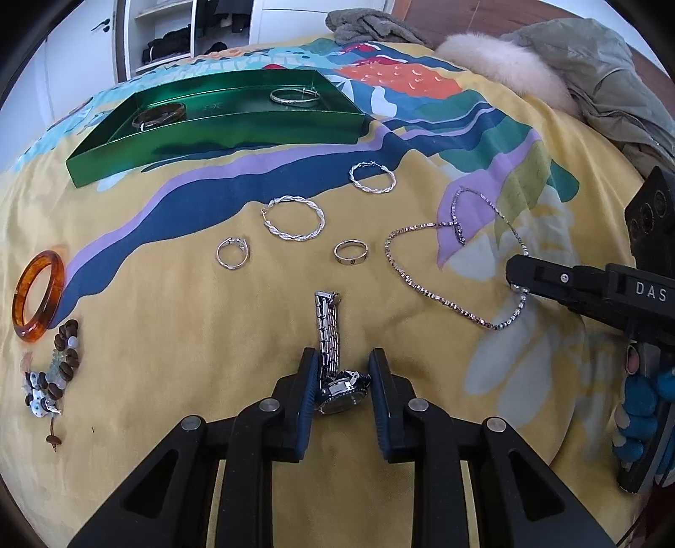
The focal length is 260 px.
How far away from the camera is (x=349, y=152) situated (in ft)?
0.70

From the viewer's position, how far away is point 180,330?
108mm

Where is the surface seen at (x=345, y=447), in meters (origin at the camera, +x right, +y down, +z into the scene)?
(0.001, 0.068, 0.096)

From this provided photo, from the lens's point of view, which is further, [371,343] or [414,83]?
[414,83]

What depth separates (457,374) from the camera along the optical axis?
0.400 ft

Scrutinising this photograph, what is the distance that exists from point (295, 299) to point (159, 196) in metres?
0.13

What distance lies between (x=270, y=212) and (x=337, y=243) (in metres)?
0.05

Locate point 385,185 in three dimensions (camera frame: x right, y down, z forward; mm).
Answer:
(34, -83, 198)

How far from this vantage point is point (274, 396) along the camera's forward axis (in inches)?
3.37

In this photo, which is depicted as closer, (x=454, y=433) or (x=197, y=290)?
(x=454, y=433)

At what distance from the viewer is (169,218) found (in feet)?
0.44

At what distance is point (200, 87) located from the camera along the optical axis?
0.26 meters

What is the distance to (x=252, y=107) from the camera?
0.25m

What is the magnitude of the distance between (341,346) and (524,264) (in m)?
0.12

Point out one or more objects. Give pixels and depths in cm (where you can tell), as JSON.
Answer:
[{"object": "long silver necklace", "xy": [459, 232]}, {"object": "silver watch", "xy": [333, 363], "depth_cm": 11.2}, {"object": "amber bangle", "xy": [38, 295]}, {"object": "gold ring", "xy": [351, 252]}, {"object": "small silver ring", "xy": [232, 253]}, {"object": "beaded bracelet", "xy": [55, 375]}]

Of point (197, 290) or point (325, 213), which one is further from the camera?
point (325, 213)

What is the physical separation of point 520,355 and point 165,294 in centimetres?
21.0

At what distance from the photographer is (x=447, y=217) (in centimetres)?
17.2
